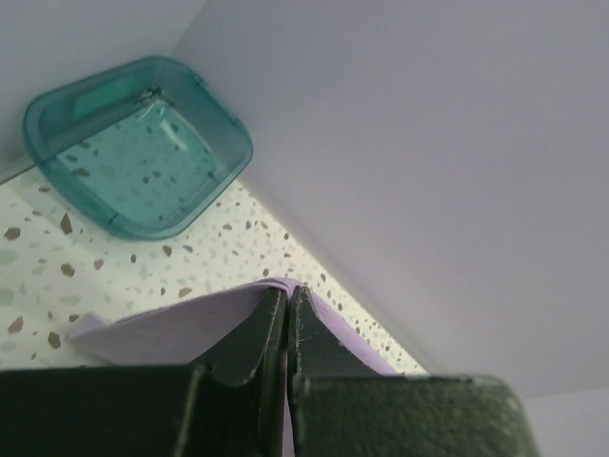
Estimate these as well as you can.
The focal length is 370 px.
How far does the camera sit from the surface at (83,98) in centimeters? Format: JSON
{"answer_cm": 54}
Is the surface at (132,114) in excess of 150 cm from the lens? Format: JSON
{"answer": false}
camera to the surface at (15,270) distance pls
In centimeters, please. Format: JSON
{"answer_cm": 45}
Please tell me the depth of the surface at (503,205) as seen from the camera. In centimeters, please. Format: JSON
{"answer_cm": 68}
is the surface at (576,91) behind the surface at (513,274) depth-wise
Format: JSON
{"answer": false}
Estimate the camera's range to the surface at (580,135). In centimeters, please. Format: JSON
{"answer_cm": 57}
